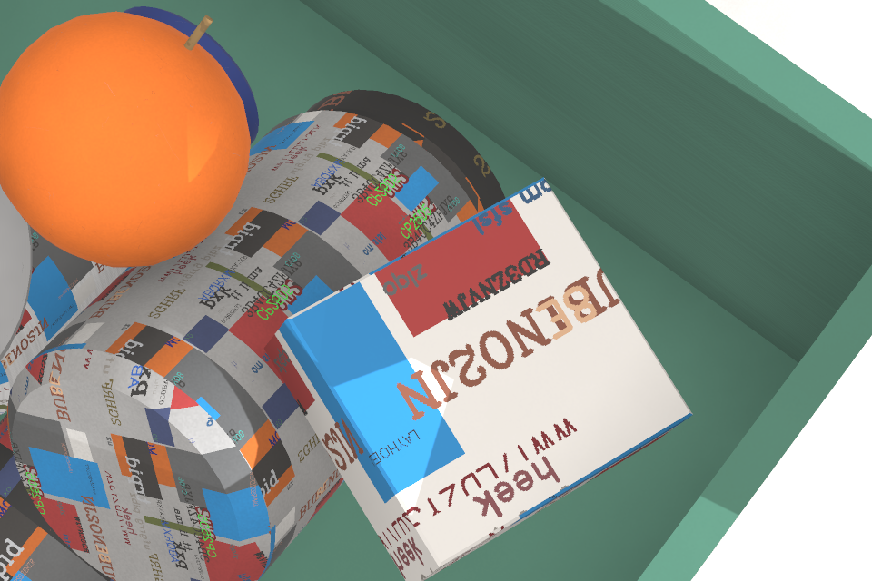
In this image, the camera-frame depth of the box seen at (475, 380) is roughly 29.7 in.
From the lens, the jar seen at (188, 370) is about 29.9 in away.
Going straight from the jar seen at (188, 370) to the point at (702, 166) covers 6.6 in.
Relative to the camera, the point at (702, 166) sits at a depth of 32.8 in.
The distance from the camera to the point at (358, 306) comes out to 29.6 in.
